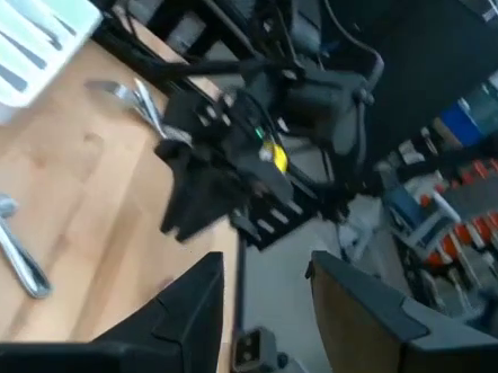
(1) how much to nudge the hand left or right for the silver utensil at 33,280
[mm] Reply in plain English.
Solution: Lining my fingers up with the silver utensil at 33,280 takes a sideways move of 185 millimetres left.
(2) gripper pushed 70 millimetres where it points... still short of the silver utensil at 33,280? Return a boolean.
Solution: True
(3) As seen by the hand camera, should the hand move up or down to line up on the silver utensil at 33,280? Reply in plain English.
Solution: The gripper, to aim squarely at the silver utensil at 33,280, must move in the image down.
